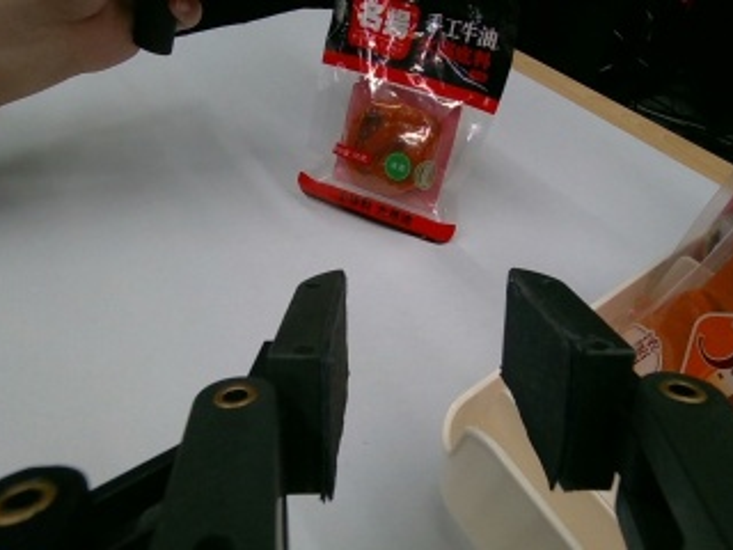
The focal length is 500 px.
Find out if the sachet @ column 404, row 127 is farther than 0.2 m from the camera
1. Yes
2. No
1.
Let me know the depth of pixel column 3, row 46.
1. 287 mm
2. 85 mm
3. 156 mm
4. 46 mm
1.
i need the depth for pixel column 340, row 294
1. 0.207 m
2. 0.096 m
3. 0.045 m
2.
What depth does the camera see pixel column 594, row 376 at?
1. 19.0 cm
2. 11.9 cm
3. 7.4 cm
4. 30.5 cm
3.
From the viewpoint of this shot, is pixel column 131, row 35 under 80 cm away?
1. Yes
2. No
1.
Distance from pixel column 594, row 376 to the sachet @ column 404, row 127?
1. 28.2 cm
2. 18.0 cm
1.
